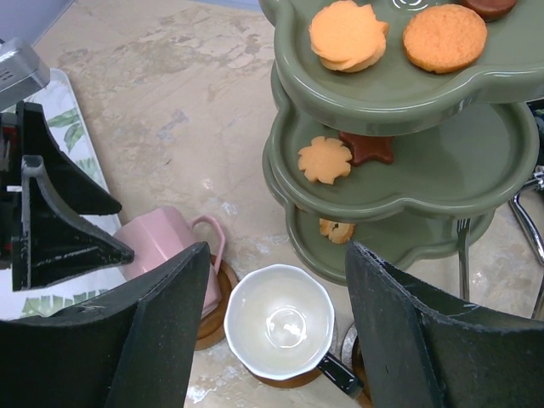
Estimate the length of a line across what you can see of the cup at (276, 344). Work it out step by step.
Physical size ≈ 7.3 cm
Edges: (239, 359), (333, 323)
Size in the image = √((333 − 239)² + (359 − 323)²) = 101 px
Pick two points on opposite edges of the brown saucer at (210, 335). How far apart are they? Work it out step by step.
Physical size ≈ 8.8 cm
Edges: (207, 347), (230, 267)
Size in the image = √((230 − 207)² + (347 − 267)²) = 83 px
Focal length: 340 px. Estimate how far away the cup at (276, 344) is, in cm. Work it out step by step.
Distance from the camera = focal length × physical size ÷ size in the image = 340 × 7.3 ÷ 101 = 24.6 cm
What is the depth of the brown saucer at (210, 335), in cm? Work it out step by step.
Distance from the camera = focal length × physical size ÷ size in the image = 340 × 8.8 ÷ 83 = 36.0 cm
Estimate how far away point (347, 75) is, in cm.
18.0
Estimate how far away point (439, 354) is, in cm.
6.3
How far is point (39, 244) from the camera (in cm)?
23.2
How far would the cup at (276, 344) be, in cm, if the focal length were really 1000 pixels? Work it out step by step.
Distance from the camera = focal length × physical size ÷ size in the image = 1000 × 7.3 ÷ 101 = 72.3 cm
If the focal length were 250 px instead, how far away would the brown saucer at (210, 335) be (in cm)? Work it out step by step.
Distance from the camera = focal length × physical size ÷ size in the image = 250 × 8.8 ÷ 83 = 26.5 cm
